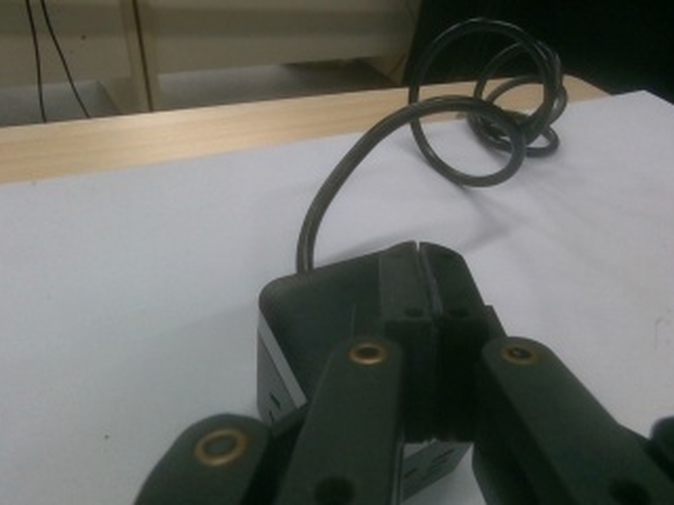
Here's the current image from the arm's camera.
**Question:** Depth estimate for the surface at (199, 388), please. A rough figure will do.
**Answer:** 17 cm

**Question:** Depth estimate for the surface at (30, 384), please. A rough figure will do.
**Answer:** 16 cm

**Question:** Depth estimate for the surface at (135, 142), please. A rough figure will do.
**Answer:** 32 cm

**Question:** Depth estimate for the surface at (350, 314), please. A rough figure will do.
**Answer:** 12 cm

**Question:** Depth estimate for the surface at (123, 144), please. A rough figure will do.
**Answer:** 31 cm

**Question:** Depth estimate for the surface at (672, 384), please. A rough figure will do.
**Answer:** 20 cm

